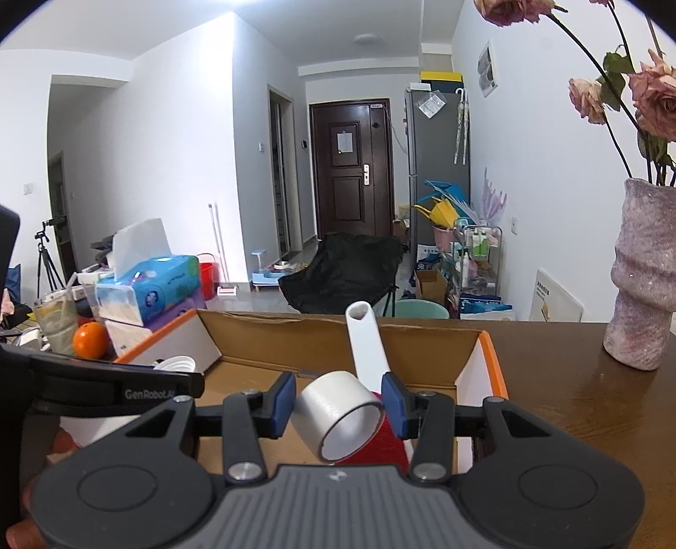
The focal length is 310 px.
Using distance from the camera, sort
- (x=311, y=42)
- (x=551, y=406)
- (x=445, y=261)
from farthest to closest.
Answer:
(x=311, y=42)
(x=445, y=261)
(x=551, y=406)

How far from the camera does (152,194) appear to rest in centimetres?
260.3

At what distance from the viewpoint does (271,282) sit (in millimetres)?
2745

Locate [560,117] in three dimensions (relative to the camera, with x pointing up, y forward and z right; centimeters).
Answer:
(71.0, 80.4, 83.5)

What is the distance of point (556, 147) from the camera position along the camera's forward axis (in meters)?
0.893

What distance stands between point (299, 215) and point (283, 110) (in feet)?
4.747

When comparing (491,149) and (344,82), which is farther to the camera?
(344,82)

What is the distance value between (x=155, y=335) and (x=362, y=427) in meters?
0.259

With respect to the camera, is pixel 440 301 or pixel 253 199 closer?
pixel 440 301

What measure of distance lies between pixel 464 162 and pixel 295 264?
6.554 ft

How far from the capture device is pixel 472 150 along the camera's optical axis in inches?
90.32

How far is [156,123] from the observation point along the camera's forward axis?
2293 millimetres

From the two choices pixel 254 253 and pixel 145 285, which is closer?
pixel 145 285

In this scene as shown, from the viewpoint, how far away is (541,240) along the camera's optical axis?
1154mm

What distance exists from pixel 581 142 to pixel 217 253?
110.08 inches

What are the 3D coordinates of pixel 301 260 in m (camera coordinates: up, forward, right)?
(0.517, 3.653, -0.437)

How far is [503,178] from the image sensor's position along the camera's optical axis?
5.259 ft

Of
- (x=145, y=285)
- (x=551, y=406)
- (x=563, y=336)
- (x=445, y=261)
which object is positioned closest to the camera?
(x=551, y=406)

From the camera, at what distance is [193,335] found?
1.125 ft

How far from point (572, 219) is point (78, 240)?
4.841 meters

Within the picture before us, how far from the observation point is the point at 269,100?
2.876 metres

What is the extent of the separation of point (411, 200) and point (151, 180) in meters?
2.555

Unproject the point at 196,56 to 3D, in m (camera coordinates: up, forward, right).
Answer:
(2.281, 1.981, -1.309)
